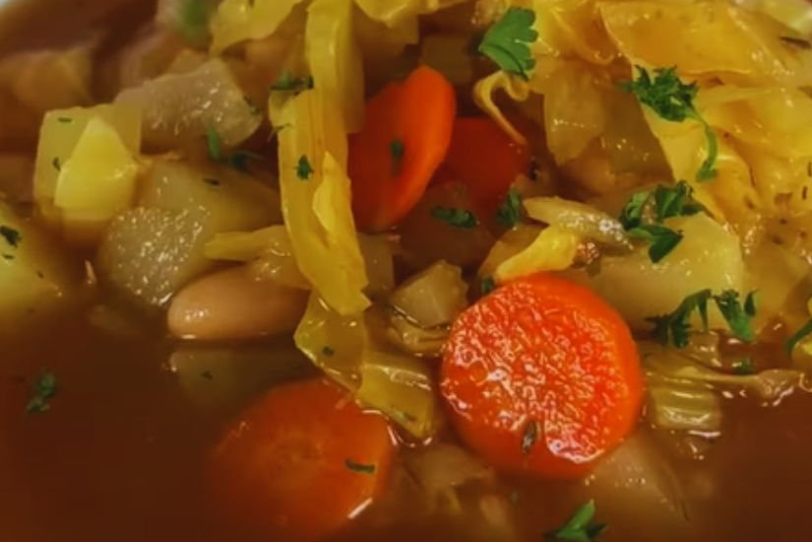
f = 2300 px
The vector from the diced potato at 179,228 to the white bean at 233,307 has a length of 1.4 cm.
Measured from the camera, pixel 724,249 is 28.3 cm away.
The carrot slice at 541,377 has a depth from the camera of 27.1 cm.
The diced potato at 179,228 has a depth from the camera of 28.9 cm.
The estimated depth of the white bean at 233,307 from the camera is 28.3 cm.
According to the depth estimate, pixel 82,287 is 29.2 cm from the camera.
